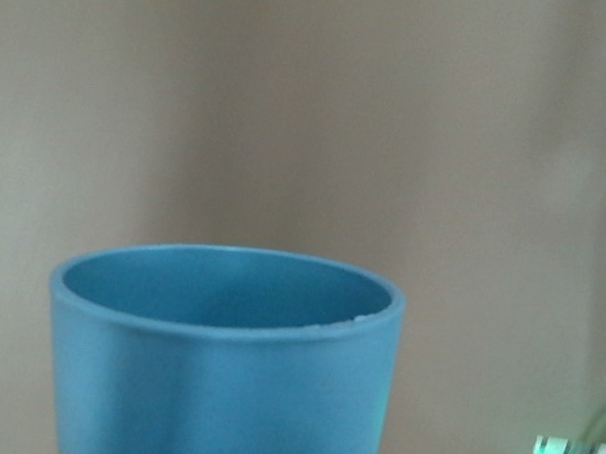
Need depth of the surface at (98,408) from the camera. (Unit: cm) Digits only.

12.8

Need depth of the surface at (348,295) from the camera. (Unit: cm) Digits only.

19.9

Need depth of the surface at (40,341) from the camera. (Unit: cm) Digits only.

42.0

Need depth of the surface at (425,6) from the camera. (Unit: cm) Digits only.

55.7

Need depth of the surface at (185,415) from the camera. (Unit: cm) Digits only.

12.2

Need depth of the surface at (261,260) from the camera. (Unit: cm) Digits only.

20.8

